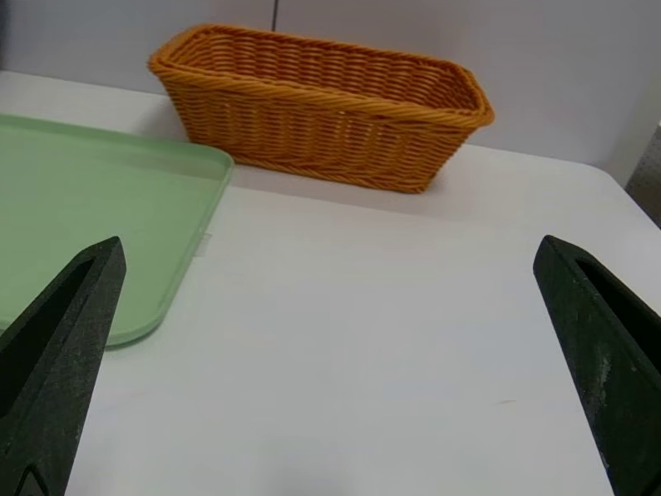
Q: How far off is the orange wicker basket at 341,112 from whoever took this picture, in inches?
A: ~17.1 in
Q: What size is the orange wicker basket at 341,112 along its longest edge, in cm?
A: ~25.2 cm
